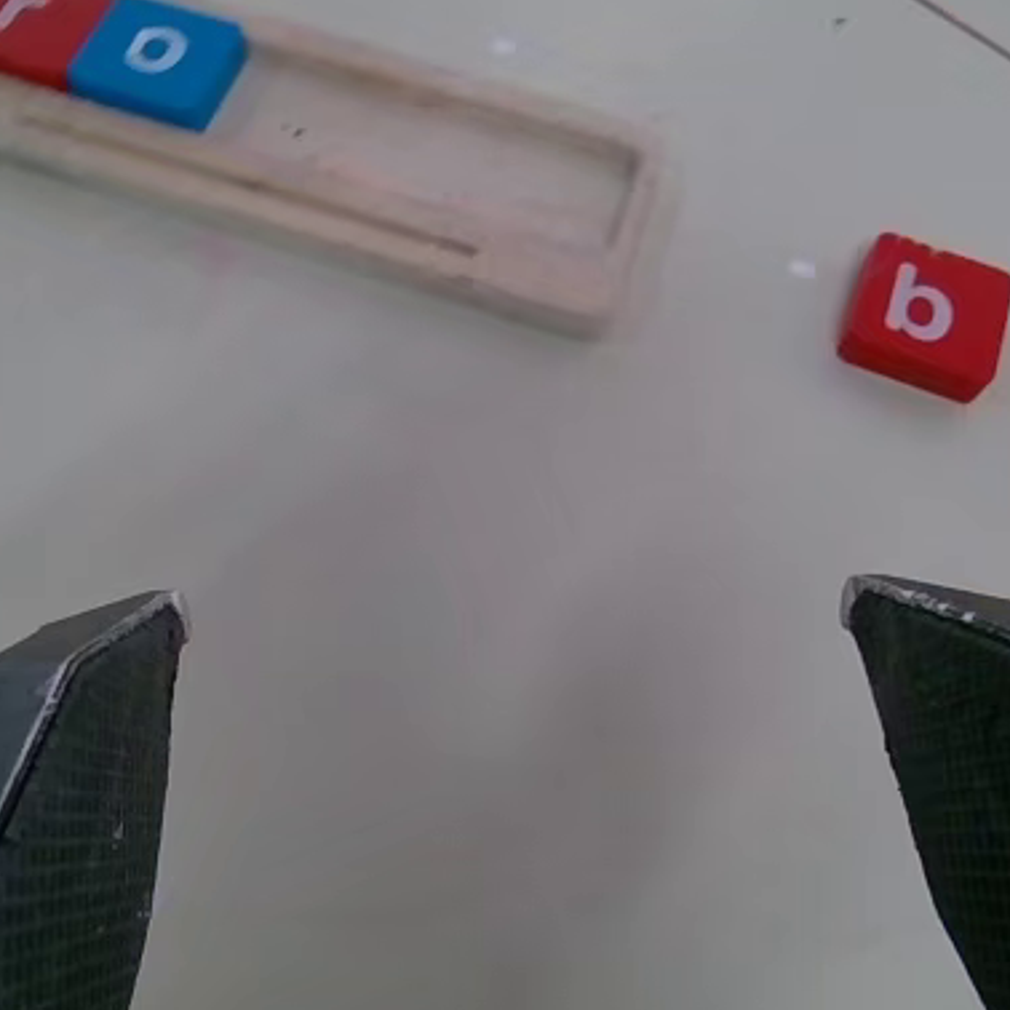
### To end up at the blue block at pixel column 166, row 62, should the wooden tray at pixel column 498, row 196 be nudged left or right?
left

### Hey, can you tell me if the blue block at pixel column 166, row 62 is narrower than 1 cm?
no

